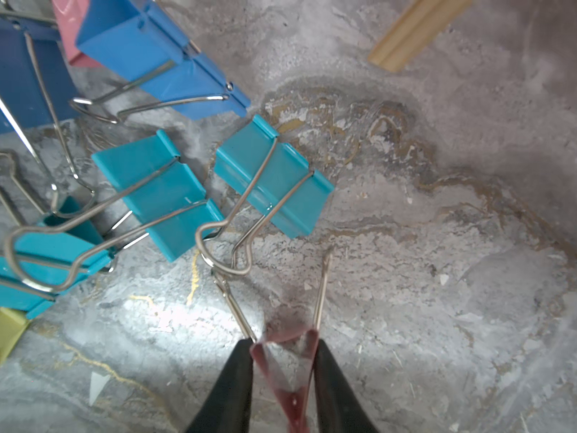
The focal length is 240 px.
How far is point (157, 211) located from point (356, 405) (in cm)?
9.7

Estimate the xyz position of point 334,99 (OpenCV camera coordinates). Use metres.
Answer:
(0.023, -0.056, 0.125)

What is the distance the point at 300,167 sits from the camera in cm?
11.4

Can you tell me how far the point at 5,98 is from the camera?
8.4cm

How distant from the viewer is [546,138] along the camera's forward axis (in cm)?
13.6

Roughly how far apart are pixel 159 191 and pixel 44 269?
0.062 metres

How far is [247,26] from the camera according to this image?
0.387ft

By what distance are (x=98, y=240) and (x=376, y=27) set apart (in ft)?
0.556

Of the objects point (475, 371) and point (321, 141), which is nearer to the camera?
point (321, 141)

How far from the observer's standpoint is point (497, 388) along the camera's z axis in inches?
5.88

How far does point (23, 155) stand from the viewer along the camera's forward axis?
11.6cm

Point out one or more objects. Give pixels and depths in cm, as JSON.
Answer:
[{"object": "pink clip", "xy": [294, 375], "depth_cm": 13.7}]

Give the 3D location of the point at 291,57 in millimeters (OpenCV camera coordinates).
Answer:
(1, -75, 121)

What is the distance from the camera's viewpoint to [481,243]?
0.139 metres

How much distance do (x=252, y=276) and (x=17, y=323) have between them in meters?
0.116

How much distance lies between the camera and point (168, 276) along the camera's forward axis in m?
0.127

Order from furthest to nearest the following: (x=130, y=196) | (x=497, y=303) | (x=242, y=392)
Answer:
(x=497, y=303) → (x=130, y=196) → (x=242, y=392)

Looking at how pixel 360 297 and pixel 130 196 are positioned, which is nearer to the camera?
pixel 130 196
